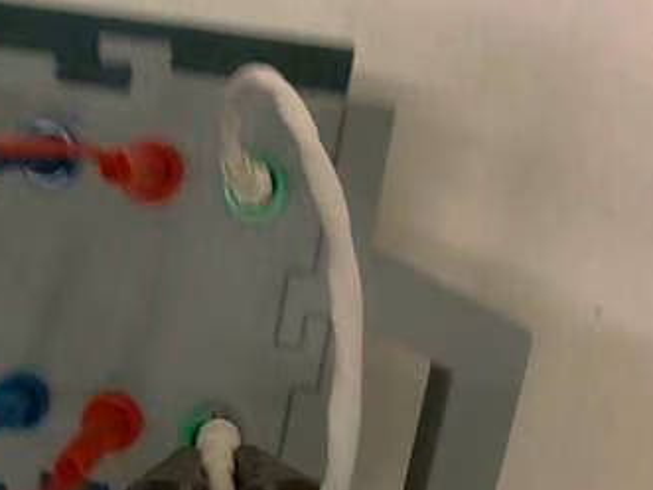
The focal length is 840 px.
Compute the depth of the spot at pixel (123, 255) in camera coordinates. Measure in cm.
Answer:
18 cm
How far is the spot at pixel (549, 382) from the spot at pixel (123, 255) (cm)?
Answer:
15 cm
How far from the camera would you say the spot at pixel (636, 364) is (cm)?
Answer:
27 cm
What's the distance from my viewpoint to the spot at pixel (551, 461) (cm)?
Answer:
27 cm
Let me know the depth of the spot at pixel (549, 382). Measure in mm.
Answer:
272 mm
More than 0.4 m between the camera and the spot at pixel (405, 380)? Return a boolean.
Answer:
False
